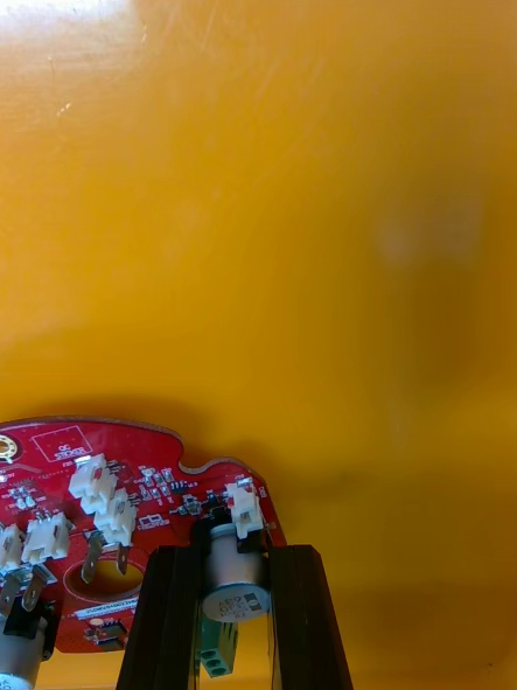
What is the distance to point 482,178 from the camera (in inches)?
3.35

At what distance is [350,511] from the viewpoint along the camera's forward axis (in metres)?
0.118

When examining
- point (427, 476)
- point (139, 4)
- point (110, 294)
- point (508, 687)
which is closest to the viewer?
point (139, 4)

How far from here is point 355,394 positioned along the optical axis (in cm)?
10.4

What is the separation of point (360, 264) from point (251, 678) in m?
0.135

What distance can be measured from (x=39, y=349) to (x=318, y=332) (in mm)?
59

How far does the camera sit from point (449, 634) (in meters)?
0.141

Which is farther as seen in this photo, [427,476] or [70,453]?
[427,476]

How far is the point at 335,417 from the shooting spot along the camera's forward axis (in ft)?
0.348

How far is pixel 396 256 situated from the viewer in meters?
0.091

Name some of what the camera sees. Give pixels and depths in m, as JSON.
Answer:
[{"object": "red circuit board", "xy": [147, 479], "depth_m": 0.097}]

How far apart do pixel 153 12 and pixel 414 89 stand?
0.147 ft

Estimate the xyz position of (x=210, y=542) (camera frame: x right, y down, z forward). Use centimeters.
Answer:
(-1.0, 4.3, 9.9)

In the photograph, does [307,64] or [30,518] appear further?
[30,518]

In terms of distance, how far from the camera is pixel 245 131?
0.080 meters

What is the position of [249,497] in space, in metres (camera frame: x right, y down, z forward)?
(-0.002, 0.033, 0.098)

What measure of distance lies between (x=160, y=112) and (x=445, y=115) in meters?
0.049

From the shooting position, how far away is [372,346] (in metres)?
0.099
